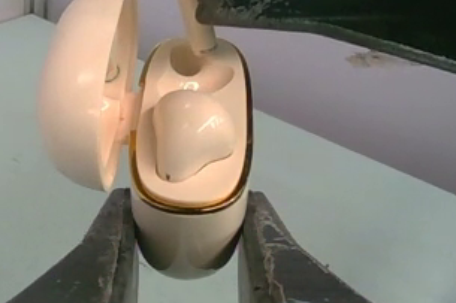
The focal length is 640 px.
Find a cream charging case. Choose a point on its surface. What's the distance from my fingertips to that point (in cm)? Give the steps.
Where the fingertips would meet: at (197, 203), depth ~ 14.9 cm
Cream charging case: at (190, 172), depth ~ 11.3 cm
Forward = object depth - fingertip depth = 11.3 - 14.9 = -3.6 cm
Right of the fingertips ~ -0.1 cm
Down from the fingertips ~ -1.0 cm
Distance = sqrt(forward**2 + right**2 + down**2) = sqrt((-3.6)**2 + (-0.1)**2 + (-1.0)**2) = 3.7 cm
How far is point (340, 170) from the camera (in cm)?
72.0
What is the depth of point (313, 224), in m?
0.628
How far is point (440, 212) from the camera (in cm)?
68.3
